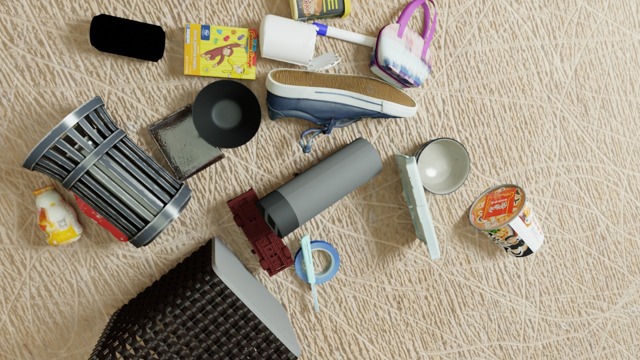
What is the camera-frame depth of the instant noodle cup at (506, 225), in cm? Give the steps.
Edges: (489, 188), (520, 256)
Actual span across the line of sight ≈ 15.9 cm
Span in the image = sqrt((520 - 489)^2 + (256 - 188)^2) = 75 px
Focal length ≈ 460 px
Depth = focal length * actual span / span in the image = 460 * 15.9 / 75 = 97.5 cm
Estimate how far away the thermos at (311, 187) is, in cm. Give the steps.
Edges: (265, 222), (376, 149)
Actual span across the line of sight ≈ 24.8 cm
Span in the image = sqrt((376 - 265)^2 + (222 - 149)^2) = 133 px
Depth = focal length * actual span / span in the image = 460 * 24.8 / 133 = 85.8 cm
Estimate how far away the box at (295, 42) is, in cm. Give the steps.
Edges: (259, 35), (340, 58)
Actual span across the line of sight ≈ 15.5 cm
Span in the image = sqrt((340 - 259)^2 + (58 - 35)^2) = 84 px
Depth = focal length * actual span / span in the image = 460 * 15.5 / 84 = 84.9 cm
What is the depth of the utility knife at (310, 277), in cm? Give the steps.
Edges: (305, 234), (316, 311)
Actual span across the line of sight ≈ 15.8 cm
Span in the image = sqrt((316 - 305)^2 + (311 - 234)^2) = 78 px
Depth = focal length * actual span / span in the image = 460 * 15.8 / 78 = 93.2 cm
